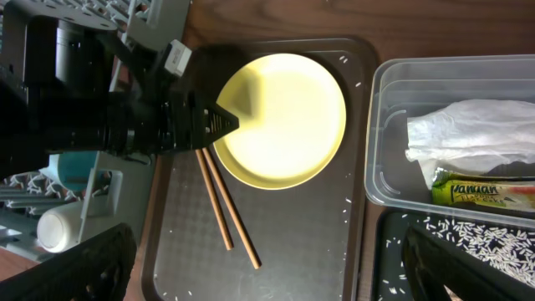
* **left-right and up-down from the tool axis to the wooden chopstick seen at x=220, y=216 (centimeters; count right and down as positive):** (-6.4, 17.3)
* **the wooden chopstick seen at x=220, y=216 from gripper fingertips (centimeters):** 29.9
